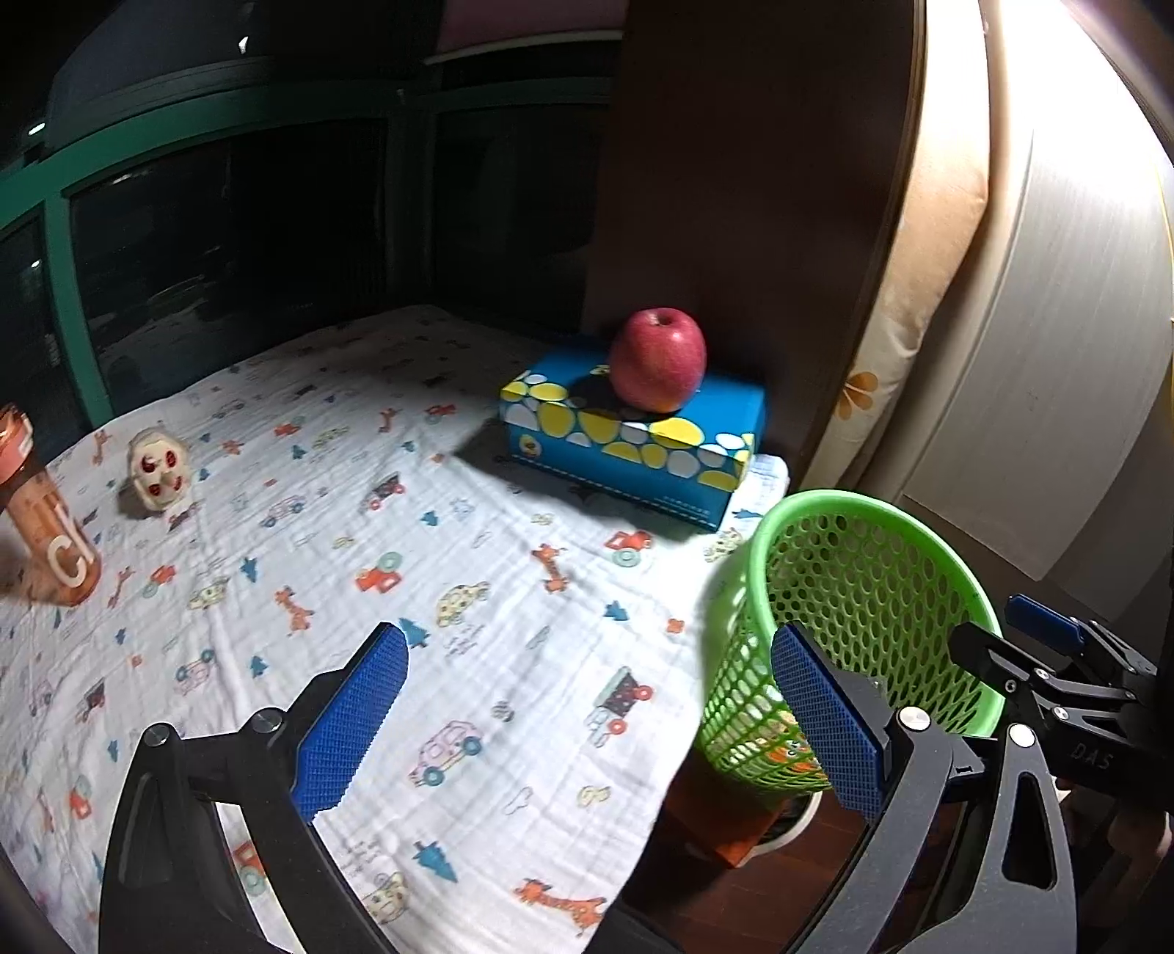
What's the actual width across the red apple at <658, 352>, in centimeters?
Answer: roughly 8.0 cm
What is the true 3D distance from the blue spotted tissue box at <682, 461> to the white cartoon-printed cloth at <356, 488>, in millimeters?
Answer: My estimate is 306 mm.
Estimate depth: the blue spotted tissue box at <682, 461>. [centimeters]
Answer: The blue spotted tissue box at <682, 461> sits about 35.7 cm away.
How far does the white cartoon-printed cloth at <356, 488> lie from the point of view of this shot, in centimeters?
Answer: I'd estimate 40.4 cm.
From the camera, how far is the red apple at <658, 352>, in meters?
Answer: Roughly 0.334 m from the viewpoint.
